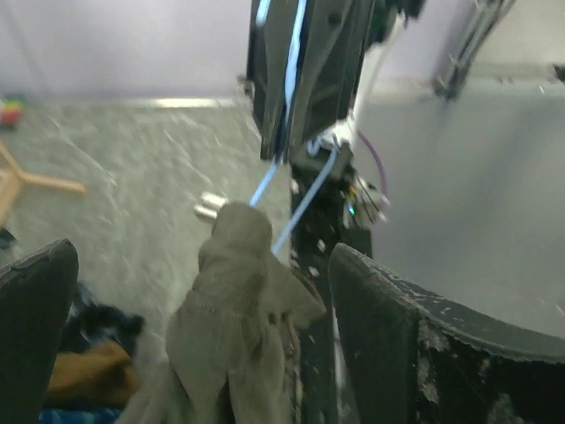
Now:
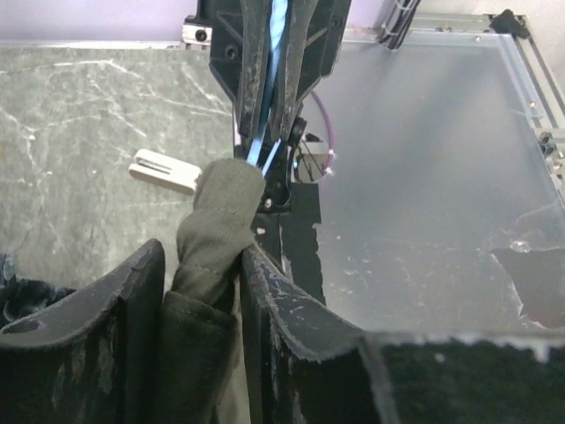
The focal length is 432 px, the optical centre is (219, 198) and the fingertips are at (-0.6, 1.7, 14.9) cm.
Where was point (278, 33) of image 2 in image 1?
[291, 89]
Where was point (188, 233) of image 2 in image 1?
[204, 254]
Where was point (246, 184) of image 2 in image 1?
[248, 218]
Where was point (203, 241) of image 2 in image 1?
[214, 259]
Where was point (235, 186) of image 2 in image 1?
[240, 220]
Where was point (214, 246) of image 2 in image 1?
[223, 263]
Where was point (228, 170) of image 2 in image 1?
[235, 208]
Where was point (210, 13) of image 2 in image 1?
[255, 74]
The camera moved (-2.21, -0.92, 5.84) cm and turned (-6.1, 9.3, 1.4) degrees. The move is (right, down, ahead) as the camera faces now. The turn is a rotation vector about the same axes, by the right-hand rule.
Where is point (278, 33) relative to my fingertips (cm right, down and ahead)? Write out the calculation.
In image 1: (291, 89)
Lens distortion: small
With the camera's turn undone = (291, 89) rotated by (6.1, -9.3, -1.4) degrees = (218, 39)
Parallax in x = 218 - 278 = -60 px
Pixels from centre = 218 - 219 = -1 px
Depth = (focal length × move right - pixels from centre × move ahead) / parallax = (432 × (-2.21) - (-1) × 5.84) / (-60) = (-954.72 - (-5.84)) / (-60) = -948.88 / (-60) = 15.8 cm
Right of the camera = (x - centre x) × depth / focal length = (278 - 219) × 15.8 / 432 = 2.2 cm
Down from the camera = (y - centre y) × depth / focal length = (33 - 198) × 15.8 / 432 = -6.0 cm
Offset = (right, down, depth) - fingertips = (2.2, -6.0, 15.8) - (-0.6, 1.7, 14.9) = (2.8, -7.7, 0.9) cm
Between the fingers? no
